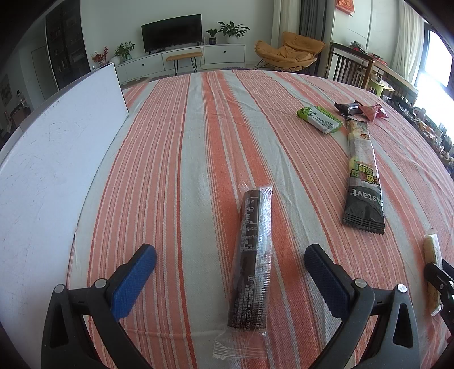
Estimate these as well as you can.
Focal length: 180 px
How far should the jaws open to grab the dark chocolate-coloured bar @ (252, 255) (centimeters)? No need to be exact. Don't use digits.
two centimetres

